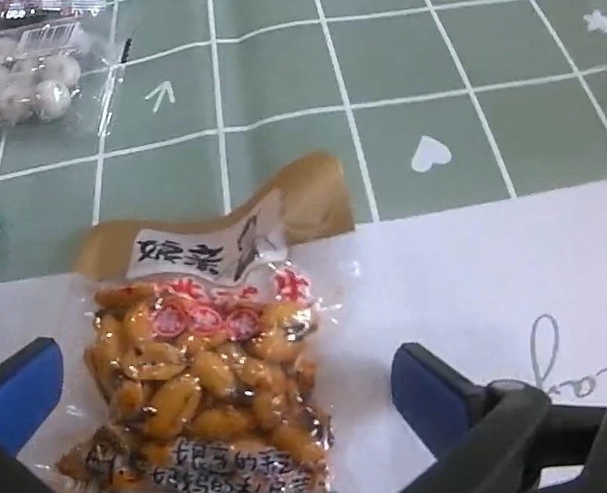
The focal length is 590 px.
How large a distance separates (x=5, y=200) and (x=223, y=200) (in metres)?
0.09

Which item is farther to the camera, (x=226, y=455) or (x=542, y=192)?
(x=542, y=192)

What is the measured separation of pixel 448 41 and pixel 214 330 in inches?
6.04

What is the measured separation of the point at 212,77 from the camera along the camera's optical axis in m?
0.23

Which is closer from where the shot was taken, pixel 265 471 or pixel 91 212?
pixel 265 471

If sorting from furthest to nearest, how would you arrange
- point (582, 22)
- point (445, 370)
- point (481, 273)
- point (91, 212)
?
1. point (582, 22)
2. point (91, 212)
3. point (481, 273)
4. point (445, 370)

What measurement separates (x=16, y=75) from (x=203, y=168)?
0.10m

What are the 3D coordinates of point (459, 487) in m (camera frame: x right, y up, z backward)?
(0.020, -0.029, -0.067)

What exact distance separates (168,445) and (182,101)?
13.9 cm

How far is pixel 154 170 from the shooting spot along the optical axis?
0.21m

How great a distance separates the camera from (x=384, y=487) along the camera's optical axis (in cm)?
14.6

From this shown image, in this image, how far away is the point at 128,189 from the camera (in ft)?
0.67

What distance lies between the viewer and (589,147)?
192 millimetres

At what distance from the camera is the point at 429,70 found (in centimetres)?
21.7

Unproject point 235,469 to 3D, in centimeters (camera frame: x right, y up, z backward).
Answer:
(-1.4, -5.0, -12.6)

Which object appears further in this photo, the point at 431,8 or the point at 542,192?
the point at 431,8

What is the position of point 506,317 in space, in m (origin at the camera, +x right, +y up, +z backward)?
(0.060, -0.021, -0.168)

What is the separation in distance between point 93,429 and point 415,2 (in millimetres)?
206

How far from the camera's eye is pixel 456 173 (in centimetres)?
19.4

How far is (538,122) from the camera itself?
0.656 feet

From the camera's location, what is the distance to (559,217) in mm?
181

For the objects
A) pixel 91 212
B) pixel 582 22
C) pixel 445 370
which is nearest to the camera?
pixel 445 370

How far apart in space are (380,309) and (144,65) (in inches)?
5.62
